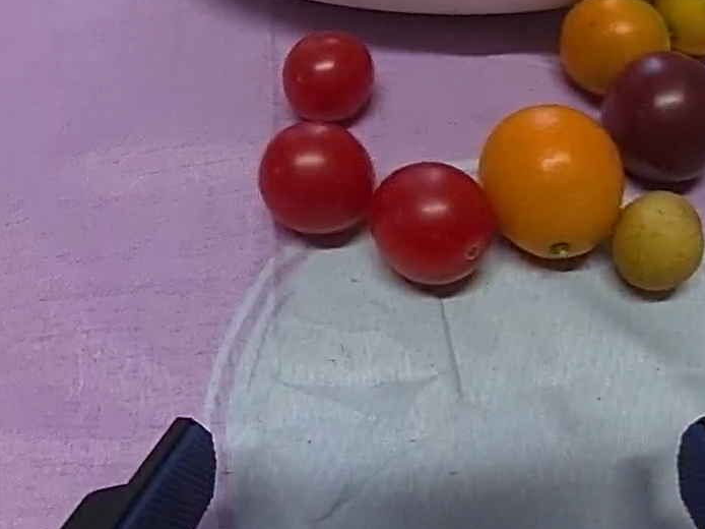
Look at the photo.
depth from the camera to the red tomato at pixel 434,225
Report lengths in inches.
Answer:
approximately 5.6 inches
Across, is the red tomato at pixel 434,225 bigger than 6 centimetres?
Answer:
no
